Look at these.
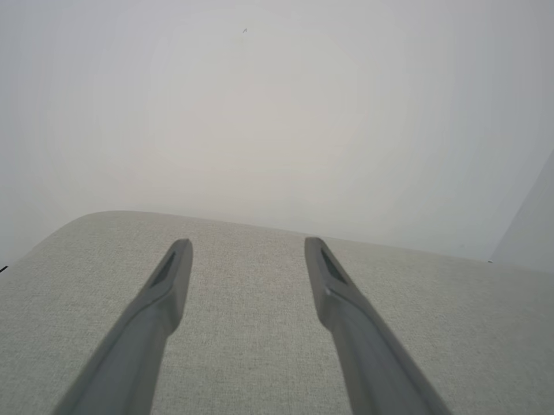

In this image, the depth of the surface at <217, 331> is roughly 283mm.
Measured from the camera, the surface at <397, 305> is 356mm away.
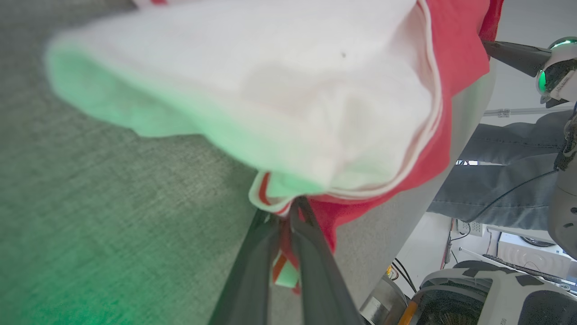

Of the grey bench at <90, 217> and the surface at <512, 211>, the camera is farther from the surface at <512, 211>.
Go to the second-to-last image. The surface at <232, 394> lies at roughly 234mm from the camera.
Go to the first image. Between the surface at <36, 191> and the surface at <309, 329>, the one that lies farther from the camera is the surface at <36, 191>.
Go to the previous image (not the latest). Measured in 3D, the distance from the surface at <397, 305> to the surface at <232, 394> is 221mm.
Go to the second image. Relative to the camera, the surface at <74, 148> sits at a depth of 68mm.
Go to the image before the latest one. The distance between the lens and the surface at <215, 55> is 524mm.
